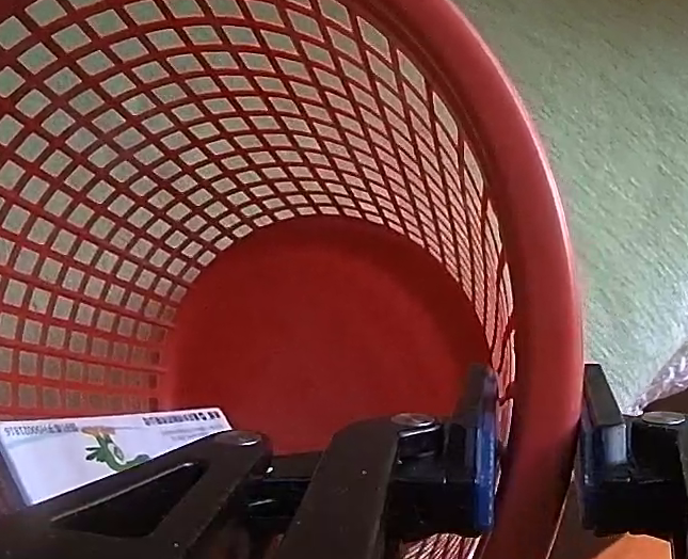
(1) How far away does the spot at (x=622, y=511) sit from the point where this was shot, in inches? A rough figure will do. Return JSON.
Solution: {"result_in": 4}
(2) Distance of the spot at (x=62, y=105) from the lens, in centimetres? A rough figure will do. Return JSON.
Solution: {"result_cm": 18}
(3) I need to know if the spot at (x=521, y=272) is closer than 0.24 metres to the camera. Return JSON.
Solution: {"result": true}
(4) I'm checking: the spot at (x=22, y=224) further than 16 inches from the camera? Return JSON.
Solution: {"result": false}
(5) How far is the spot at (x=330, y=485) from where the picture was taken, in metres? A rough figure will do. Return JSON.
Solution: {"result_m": 0.08}
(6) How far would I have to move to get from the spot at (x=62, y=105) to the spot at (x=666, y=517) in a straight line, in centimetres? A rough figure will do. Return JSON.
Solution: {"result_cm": 16}
